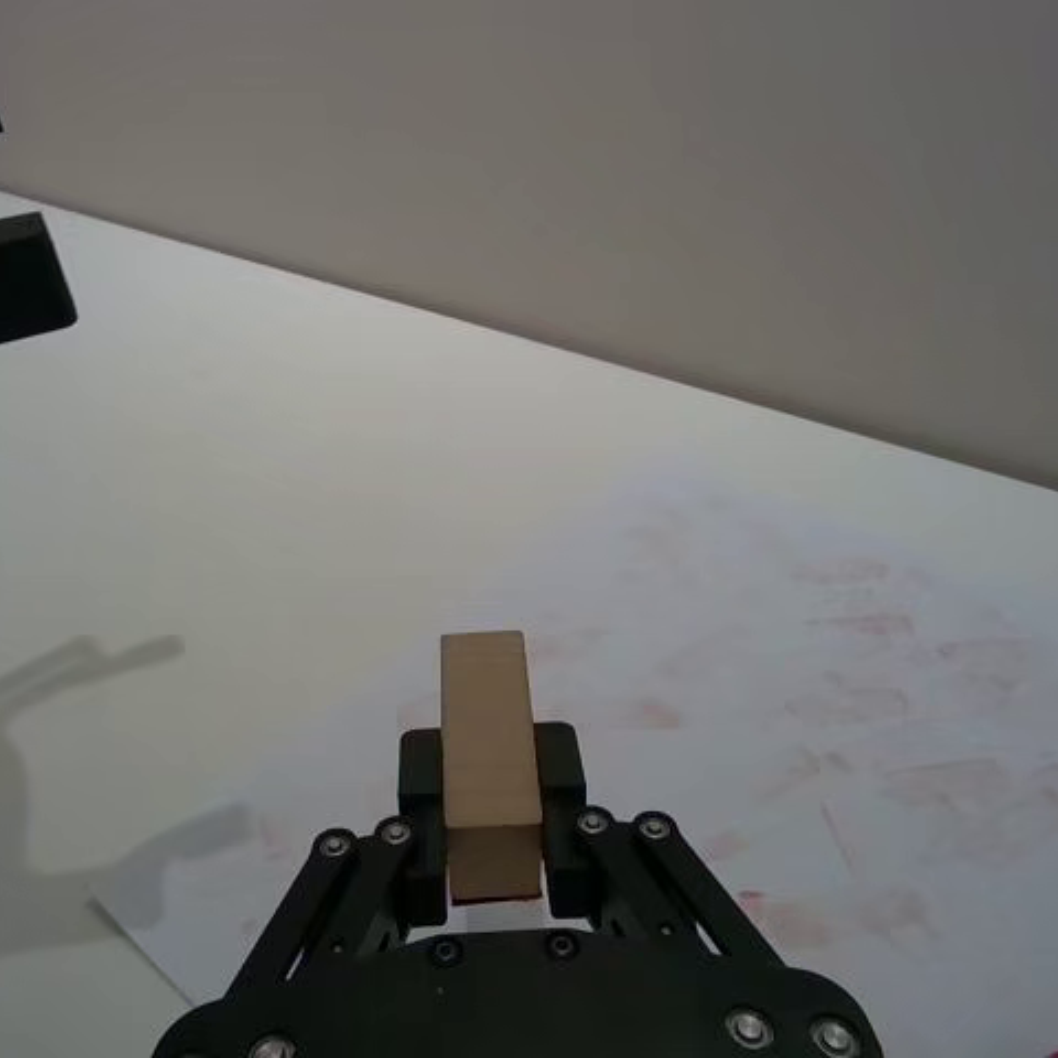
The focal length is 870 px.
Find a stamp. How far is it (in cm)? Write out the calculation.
Position in the image: (490, 748)
Opposite edges: (482, 634), (499, 900)
Apparent size = √((499 - 482)² + (900 - 634)²) = 267 px
Physical size ≈ 5.2 cm
Depth = focal length × physical size / apparent size = 870 × 5.2 / 267 = 16.9 cm
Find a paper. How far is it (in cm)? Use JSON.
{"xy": [821, 664], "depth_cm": 30.7}
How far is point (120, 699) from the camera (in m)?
0.292
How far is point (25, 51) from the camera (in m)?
0.624
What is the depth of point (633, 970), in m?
0.111
